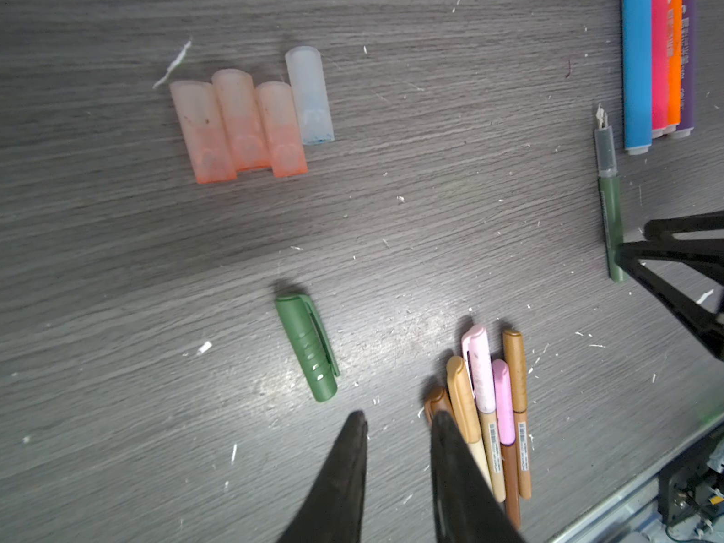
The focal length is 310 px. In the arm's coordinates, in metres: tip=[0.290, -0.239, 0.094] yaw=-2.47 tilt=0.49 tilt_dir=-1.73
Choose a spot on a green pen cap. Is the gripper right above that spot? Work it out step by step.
Green pen cap: at (299, 315)
Spot straight below the gripper: (338, 332)
Offset right in the picture: about -0.022 m
Offset up in the picture: about 0.016 m
Picture right, in the arm's axes = (cos(yaw), sin(yaw)) = (cos(-2.47), sin(-2.47)) = (-0.783, -0.622)
Picture up, in the arm's axes = (-sin(yaw), cos(yaw)) = (0.622, -0.783)
Move = offset right * picture right + offset up * picture up = -0.022 * (-0.783, -0.622) + 0.016 * (0.622, -0.783) = (0.027, 0.001) m
New position = tip + move = (0.290, -0.239) + (0.027, 0.001) = (0.317, -0.238) m
Length of the move = sqrt(0.027^2 + 0.001^2) = 0.027 m
Lined up (within 0.02 m)? 0.027 >= 0.02, so no
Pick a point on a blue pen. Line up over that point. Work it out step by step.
Blue pen: at (634, 68)
Spot straight below the gripper: (338, 332)
Offset right in the picture: about 0.205 m
Offset up in the picture: about 0.152 m
Picture right, in the arm's axes = (cos(yaw), sin(yaw)) = (cos(-2.47), sin(-2.47)) = (-0.783, -0.622)
Picture up, in the arm's axes = (-sin(yaw), cos(yaw)) = (0.622, -0.783)
Move = offset right * picture right + offset up * picture up = 0.205 * (-0.783, -0.622) + 0.152 * (0.622, -0.783) = (-0.066, -0.247) m
New position = tip + move = (0.290, -0.239) + (-0.066, -0.247) = (0.224, -0.486) m
Length of the move = sqrt((-0.066)^2 + (-0.247)^2) = 0.256 m
Lined up before moving (within 0.02 m)? 0.256 >= 0.02, so no
